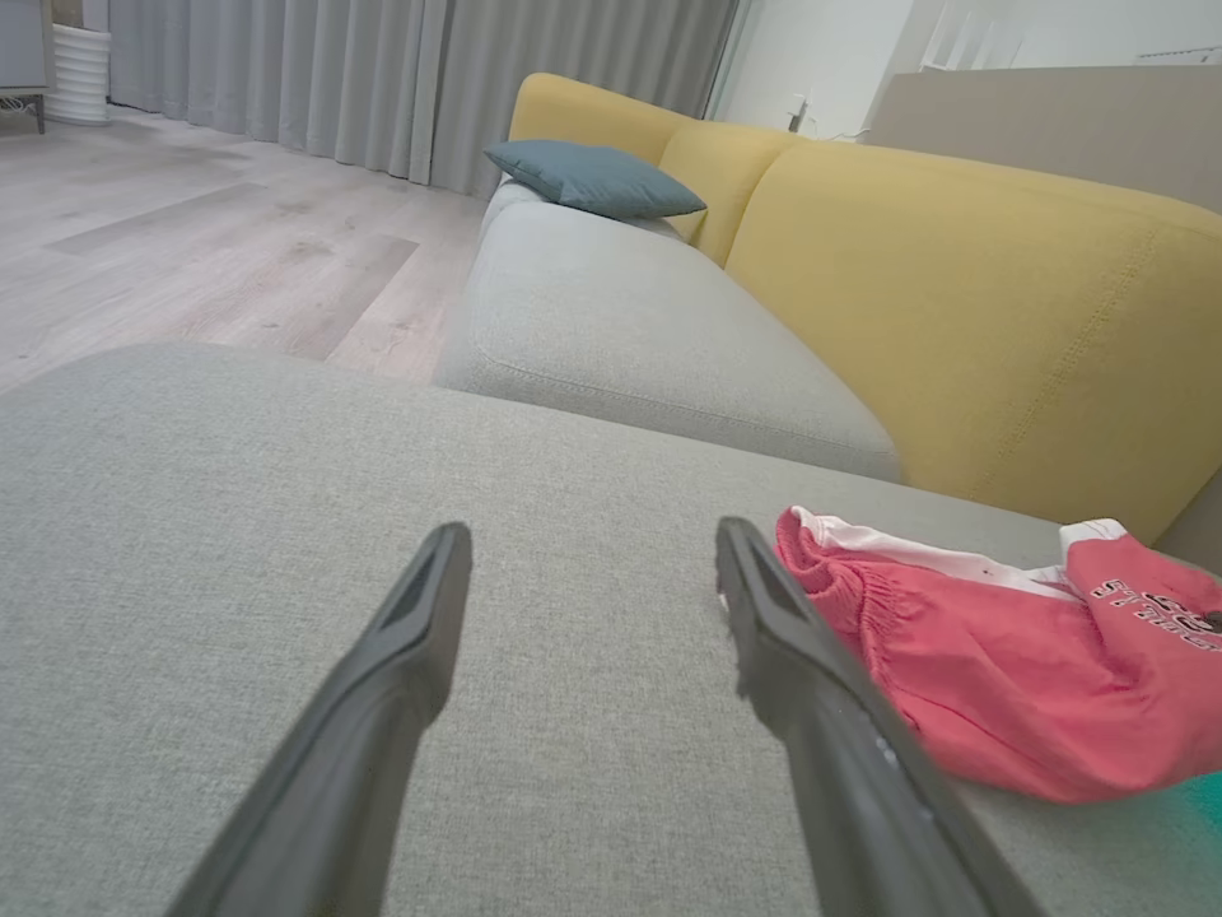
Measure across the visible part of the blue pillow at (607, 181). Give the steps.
Actual size ≈ 65.3 cm
Endpoints: (487, 149), (704, 208)
Size in pixels = √((704 - 487)² + (208 - 149)²) = 225 px
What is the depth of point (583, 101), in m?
2.561
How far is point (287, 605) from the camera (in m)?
0.245
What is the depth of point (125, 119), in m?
2.902
